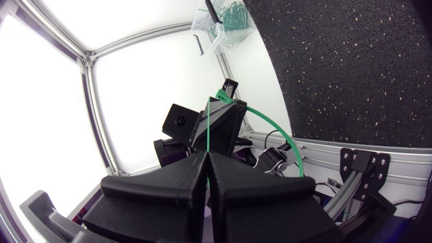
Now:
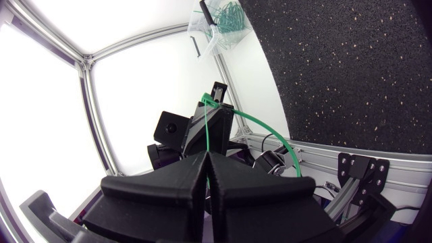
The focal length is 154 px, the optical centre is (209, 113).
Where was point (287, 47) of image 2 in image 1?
[291, 46]
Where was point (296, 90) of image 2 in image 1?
[299, 87]
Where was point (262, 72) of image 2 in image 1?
[265, 71]
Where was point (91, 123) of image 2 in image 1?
[92, 120]
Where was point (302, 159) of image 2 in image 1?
[304, 156]
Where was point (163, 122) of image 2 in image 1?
[173, 115]
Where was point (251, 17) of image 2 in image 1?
[255, 16]
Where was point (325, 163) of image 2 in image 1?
[327, 158]
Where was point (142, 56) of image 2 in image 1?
[145, 53]
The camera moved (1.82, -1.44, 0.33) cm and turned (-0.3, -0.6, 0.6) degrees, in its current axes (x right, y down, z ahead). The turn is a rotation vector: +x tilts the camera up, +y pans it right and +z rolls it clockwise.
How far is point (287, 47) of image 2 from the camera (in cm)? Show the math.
Match in image 1: (291, 46)
Lens distortion: too large to triangulate
Depth by eye ≈ 37.1 cm
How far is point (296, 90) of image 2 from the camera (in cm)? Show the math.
Match in image 1: (299, 87)
Lens distortion: too large to triangulate
Depth by eye ≈ 40.3 cm
